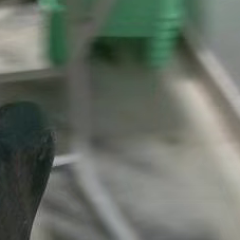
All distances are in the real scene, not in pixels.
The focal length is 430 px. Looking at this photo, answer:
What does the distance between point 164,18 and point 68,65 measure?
0.917ft

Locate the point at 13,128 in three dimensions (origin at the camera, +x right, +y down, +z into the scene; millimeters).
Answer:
(-20, 1, 84)

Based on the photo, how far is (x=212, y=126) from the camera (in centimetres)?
109.0

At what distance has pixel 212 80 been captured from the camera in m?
1.059

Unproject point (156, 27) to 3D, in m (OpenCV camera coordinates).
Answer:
(0.087, -0.211, 0.977)

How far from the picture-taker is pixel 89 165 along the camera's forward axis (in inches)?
37.89

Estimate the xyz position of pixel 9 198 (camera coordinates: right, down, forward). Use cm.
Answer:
(-1.9, 1.3, 7.7)

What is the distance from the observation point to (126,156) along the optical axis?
0.994 m

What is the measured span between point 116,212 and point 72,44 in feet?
1.178

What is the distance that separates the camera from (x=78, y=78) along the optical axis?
2.693 ft

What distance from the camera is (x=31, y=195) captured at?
0.293 ft

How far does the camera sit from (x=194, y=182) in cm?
97.9

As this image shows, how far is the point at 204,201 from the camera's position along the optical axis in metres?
0.952

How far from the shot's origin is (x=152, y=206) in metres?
0.929
